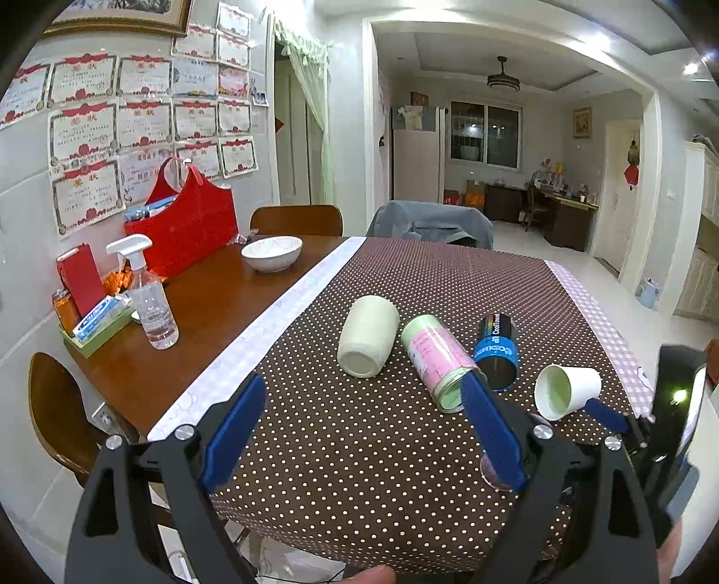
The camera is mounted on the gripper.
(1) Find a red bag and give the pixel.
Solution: (189,225)
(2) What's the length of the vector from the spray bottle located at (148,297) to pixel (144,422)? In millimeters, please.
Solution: 223 mm.
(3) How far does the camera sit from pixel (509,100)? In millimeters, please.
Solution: 3518 mm.
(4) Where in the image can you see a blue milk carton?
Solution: I'd need a view that shows the blue milk carton, and this one doesn't.
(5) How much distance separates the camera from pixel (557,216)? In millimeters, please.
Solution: 3078 mm.
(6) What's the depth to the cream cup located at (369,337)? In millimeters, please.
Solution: 356 mm.
